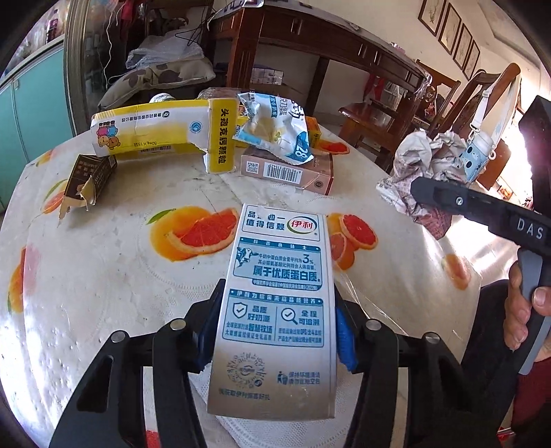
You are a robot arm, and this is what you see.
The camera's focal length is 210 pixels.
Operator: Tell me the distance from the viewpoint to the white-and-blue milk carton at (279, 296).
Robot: 0.089 metres
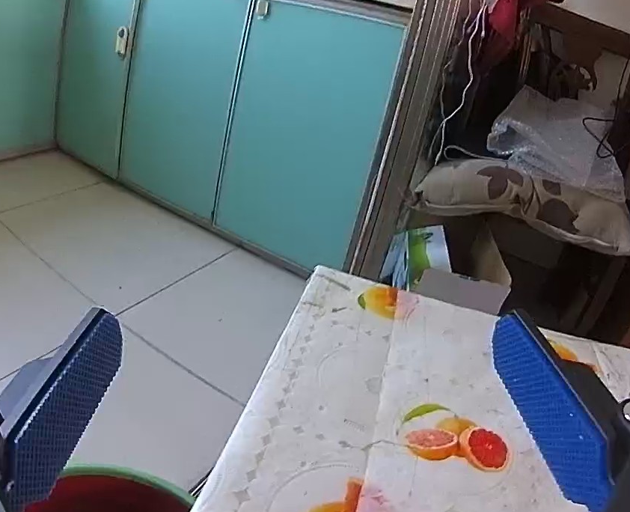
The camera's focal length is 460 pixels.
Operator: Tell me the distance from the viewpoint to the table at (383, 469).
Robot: 0.266 metres
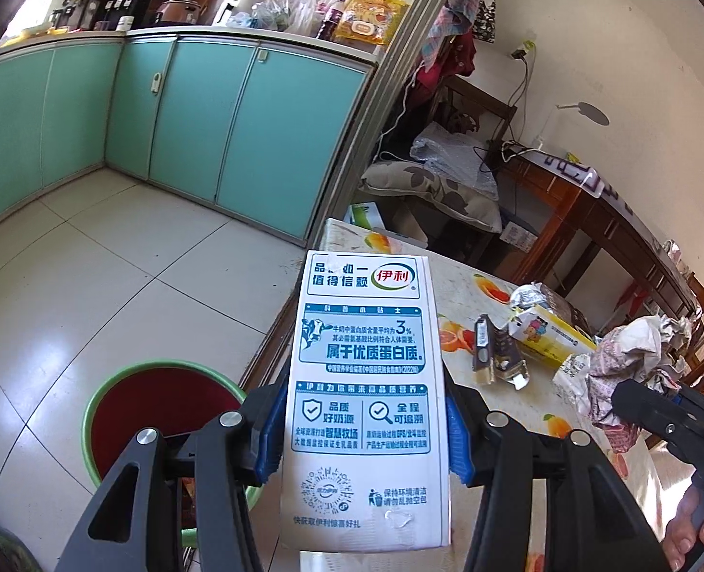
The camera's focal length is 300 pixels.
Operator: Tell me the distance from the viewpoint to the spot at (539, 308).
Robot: 0.261 metres
